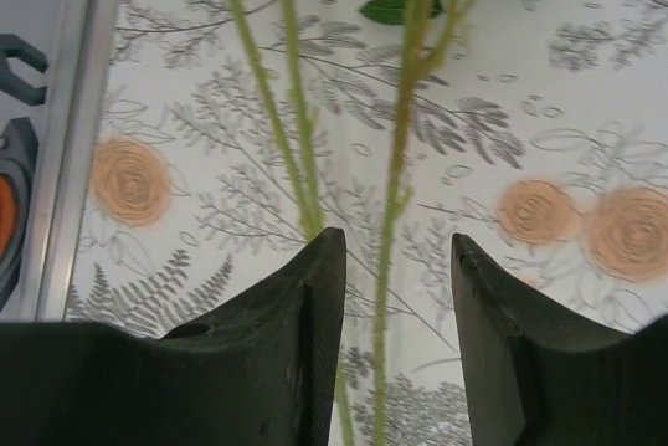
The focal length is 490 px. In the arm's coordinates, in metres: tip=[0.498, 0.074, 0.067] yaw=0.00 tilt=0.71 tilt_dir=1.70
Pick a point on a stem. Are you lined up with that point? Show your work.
Stem: pixel (296, 98)
Spot straight below the gripper: (411, 204)
Gap right in the picture ≈ -0.047 m
Gap up in the picture ≈ 0.043 m
Picture right, in the arm's axes = (cos(yaw), sin(yaw)) = (cos(0.00), sin(0.00)) = (1.000, 0.000)
Picture up, in the arm's axes = (-sin(yaw), cos(yaw)) = (0.000, 1.000)
Move = gap right × picture right + gap up × picture up = -0.047 × (1.000, 0.000) + 0.043 × (0.000, 1.000) = (-0.047, 0.043) m
New position = tip + move = (0.498, 0.074) + (-0.047, 0.043) = (0.451, 0.117) m
Length of the move = √((-0.047)² + 0.043²) = 0.064 m
Lined up (within 0.02 m)? 0.064 ≥ 0.02, so no
